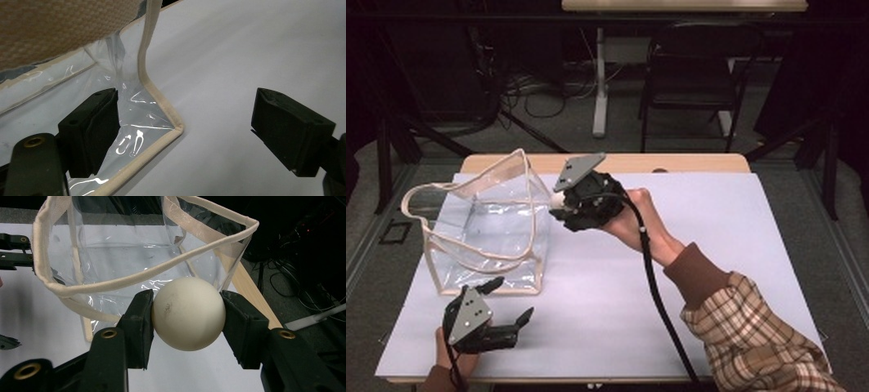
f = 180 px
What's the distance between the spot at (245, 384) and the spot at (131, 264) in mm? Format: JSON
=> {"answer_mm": 321}
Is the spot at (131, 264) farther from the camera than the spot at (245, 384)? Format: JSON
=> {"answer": true}
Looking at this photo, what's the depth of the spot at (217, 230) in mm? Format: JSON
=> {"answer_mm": 290}
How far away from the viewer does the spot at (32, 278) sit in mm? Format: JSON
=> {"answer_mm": 304}
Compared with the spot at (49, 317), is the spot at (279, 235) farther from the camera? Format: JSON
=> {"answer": true}
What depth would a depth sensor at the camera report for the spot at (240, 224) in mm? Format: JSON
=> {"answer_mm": 232}
